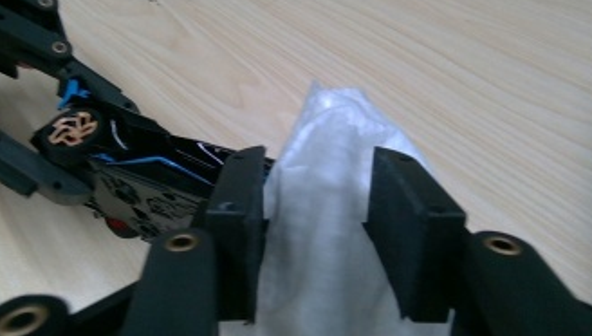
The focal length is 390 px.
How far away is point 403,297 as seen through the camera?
0.08 m

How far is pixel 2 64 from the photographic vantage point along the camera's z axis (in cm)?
18.1

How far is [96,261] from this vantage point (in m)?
0.17

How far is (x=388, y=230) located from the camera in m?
0.09

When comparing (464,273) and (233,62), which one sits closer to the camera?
(464,273)

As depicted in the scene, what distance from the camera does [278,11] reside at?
0.30 m

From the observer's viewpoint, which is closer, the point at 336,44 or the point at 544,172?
the point at 544,172

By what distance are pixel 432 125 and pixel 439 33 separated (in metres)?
0.10

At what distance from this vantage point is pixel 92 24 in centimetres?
28.7

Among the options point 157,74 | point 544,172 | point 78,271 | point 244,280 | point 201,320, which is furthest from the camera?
point 157,74

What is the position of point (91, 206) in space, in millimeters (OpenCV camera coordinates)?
(-91, 17, 171)

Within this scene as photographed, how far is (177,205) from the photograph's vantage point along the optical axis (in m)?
0.13

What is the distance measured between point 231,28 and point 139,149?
183 mm

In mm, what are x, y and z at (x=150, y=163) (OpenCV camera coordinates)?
(-48, -2, 128)

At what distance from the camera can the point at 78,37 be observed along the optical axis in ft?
0.91

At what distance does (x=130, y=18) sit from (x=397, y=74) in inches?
8.05

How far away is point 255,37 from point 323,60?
5.5 centimetres
